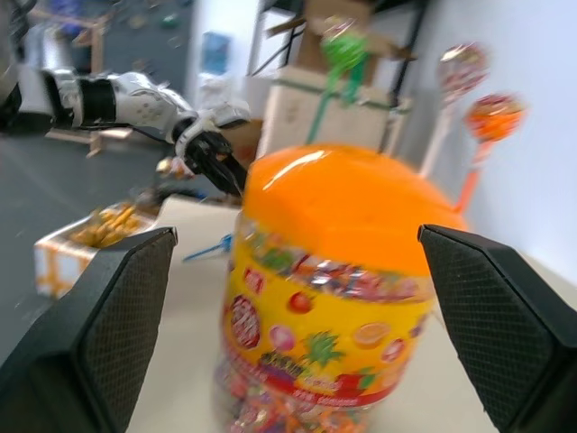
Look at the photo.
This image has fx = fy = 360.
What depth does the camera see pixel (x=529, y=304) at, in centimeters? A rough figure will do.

6 cm

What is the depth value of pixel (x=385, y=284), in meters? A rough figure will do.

0.18 m

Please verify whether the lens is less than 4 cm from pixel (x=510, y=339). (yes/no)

no

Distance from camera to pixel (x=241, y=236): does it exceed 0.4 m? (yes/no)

no

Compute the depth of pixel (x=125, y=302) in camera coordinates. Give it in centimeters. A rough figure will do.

7 cm

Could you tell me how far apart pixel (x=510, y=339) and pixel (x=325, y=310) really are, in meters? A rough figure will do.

0.13 m

